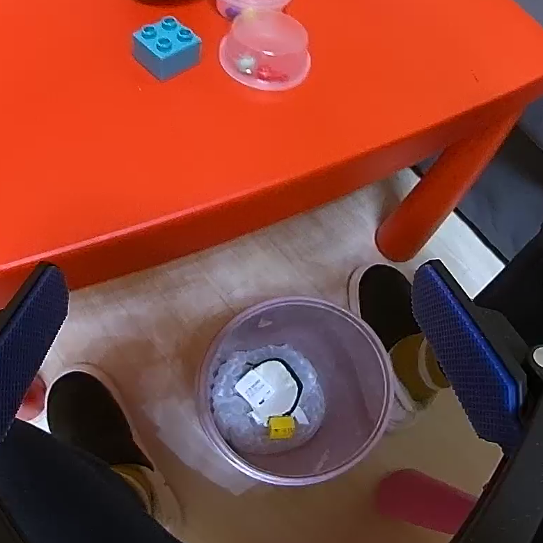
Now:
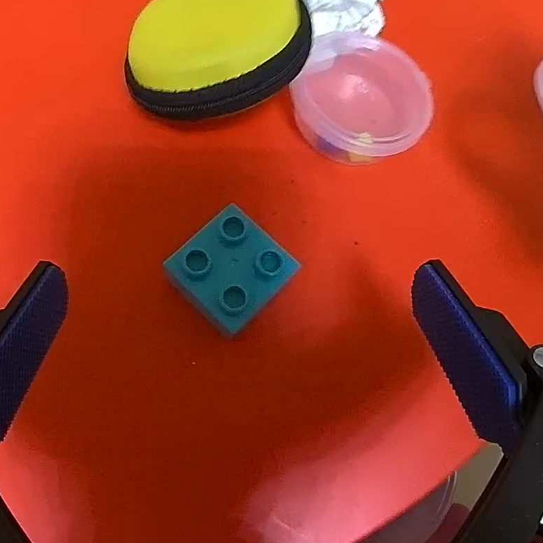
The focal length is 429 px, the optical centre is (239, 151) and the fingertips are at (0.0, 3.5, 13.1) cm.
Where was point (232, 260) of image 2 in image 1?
[166, 31]
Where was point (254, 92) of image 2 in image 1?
out of view
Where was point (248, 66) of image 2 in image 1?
out of view
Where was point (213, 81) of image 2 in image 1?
out of view
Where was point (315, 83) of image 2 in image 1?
out of view
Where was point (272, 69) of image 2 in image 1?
out of view
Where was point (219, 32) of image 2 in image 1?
out of view
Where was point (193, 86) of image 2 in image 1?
out of view
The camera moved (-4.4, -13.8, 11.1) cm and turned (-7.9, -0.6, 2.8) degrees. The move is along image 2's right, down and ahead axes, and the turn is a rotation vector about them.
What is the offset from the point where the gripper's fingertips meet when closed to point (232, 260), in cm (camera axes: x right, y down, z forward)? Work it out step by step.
Same point in image 1: (166, 31)
Lens distortion: small
Without the rotation = (166, 31) rotated by (7.9, 0.6, -2.8) degrees = (160, -32)
Parallax in y = -32 - 260 = -292 px
Pixels from centre = -32 - 151 = -183 px
Depth = (focal length * move down - pixels from centre * move ahead) / parallax = (429 * (-13.8) - (-183) * 11.1) / (-292) = (-5920.2 - (-2031.3)) / (-292) = -3888.9 / (-292) = 13.3 cm
Right of the camera = (x - centre x) * depth / focal length = (232 - 239) * 13.3 / 429 = -0.2 cm
Down from the camera = (y - centre y) * depth / focal length = (260 - 151) * 13.3 / 429 = 3.4 cm
Offset = (right, down, depth) - fingertips = (-0.2, 3.4, 13.3) - (0.0, 3.5, 13.1) = (-0.2, -0.1, 0.2) cm
Is that point where the fingertips would close? yes
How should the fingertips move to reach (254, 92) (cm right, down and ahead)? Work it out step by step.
Same point in image 1: out of view, so can't triangulate
Estimated depth ≈ 14.3 cm
Right of the camera = (x - centre x) * depth / focal length = (254 - 239) * 14.3 / 429 = 0.5 cm
Down from the camera = (y - centre y) * depth / focal length = (92 - 151) * 14.3 / 429 = -2.0 cm
Offset = (right, down, depth) - fingertips = (0.5, -2.0, 14.3) - (0.0, 3.5, 13.1) = (0.5, -5.5, 1.2) cm
Is that point where the fingertips would close? no
